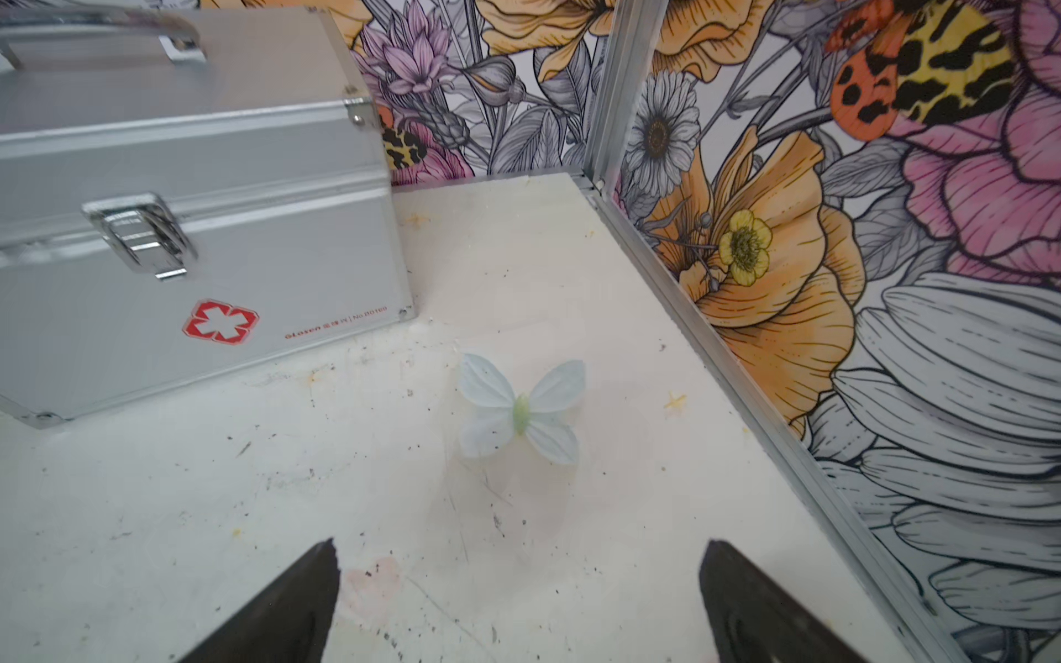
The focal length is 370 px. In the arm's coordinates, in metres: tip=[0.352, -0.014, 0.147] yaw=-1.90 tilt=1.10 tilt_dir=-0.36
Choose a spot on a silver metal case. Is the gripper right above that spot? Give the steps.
Silver metal case: pixel (173, 230)
Spot straight below the gripper: (500, 608)
Error right in the picture ≈ -0.176 m
Error up in the picture ≈ 0.147 m
Picture right, in the arm's axes = (cos(yaw), sin(yaw)) = (cos(-1.90), sin(-1.90)) = (-0.323, -0.946)
Picture up, in the arm's axes = (-sin(yaw), cos(yaw)) = (0.946, -0.323)
Move = error right · picture right + error up · picture up = -0.176 · (-0.323, -0.946) + 0.147 · (0.946, -0.323) = (0.196, 0.119) m
Target = tip + move = (0.352, -0.014) + (0.196, 0.119) = (0.548, 0.105) m
Length of the move = √(0.196² + 0.119²) = 0.229 m
Lined up (within 0.02 m)? 0.229 ≥ 0.02, so no
